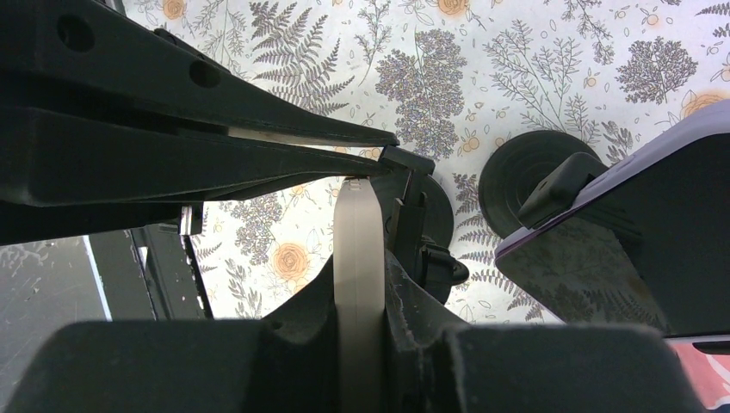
point (x=490, y=40) range from camera (inches):
13.9
extra camera distance point (x=473, y=155) compared to point (x=34, y=112) (inches):
11.0
point (x=608, y=231) compared to point (x=207, y=21), nearer:
point (x=608, y=231)
depth to point (x=238, y=307) (inches):
16.1
point (x=411, y=113) distance to camera (inches):
14.6
line length point (x=490, y=40) to point (x=34, y=112) (inches):
14.2
